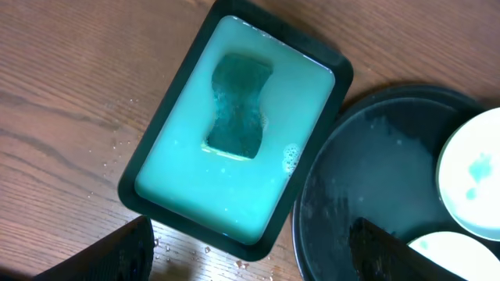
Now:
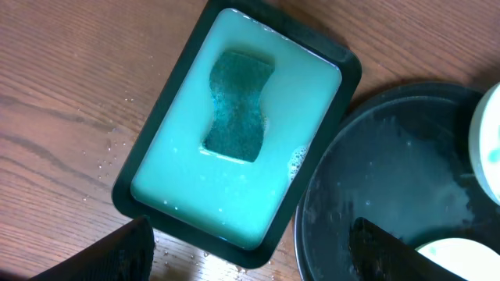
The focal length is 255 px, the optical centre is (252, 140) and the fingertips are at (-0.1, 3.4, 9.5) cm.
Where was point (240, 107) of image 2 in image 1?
[240, 107]
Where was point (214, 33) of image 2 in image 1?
[216, 38]
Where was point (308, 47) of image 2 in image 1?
[303, 51]
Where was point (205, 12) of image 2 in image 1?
[207, 19]
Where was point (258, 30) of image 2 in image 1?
[257, 35]
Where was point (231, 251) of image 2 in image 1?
[232, 246]
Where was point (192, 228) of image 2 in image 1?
[194, 223]
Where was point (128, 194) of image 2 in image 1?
[132, 191]
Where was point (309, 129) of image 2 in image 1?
[306, 128]
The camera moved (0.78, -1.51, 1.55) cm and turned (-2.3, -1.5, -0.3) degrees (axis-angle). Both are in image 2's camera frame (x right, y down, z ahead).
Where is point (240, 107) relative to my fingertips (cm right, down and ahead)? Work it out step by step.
Match in image 1: (240, 107)
Lens distortion: small, but the parallax is too slight for a reliable depth
Depth by eye ≈ 28.1 cm
Right of the camera = (x - centre x) × depth / focal length = (240 - 252) × 28.1 / 255 = -1.3 cm
Down from the camera = (y - centre y) × depth / focal length = (107 - 140) × 28.1 / 255 = -3.6 cm
Offset = (right, down, depth) - fingertips = (-1.3, -3.6, 28.1) - (-0.1, 3.4, 9.5) = (-1.2, -7.0, 18.6) cm
Would the fingertips close on that exact spot? no
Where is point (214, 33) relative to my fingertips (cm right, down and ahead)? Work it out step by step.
Match in image 1: (216, 38)
Lens distortion: small
Without the rotation = (216, 38) rotated by (2.3, 1.5, 0.3) degrees = (223, 26)
Disparity in x = 223 - 214 = 9 px, too small to triangulate
Depth by eye ≈ 29.5 cm
Right of the camera = (x - centre x) × depth / focal length = (214 - 252) × 29.5 / 255 = -4.4 cm
Down from the camera = (y - centre y) × depth / focal length = (33 - 140) × 29.5 / 255 = -12.4 cm
Offset = (right, down, depth) - fingertips = (-4.4, -12.4, 29.5) - (-0.1, 3.4, 9.5) = (-4.3, -15.8, 20.0) cm
Would the fingertips close on that exact spot? no
